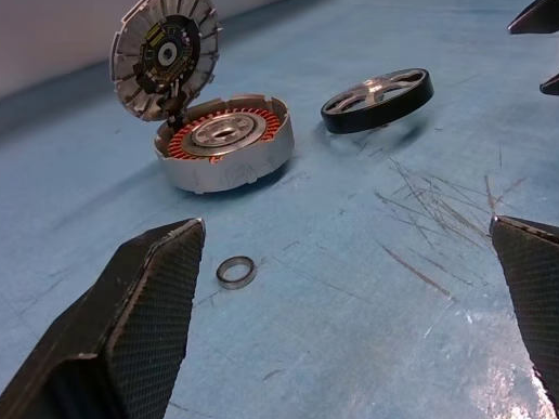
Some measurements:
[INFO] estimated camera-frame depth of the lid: 11.4 inches.
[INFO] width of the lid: 3.6 inches.
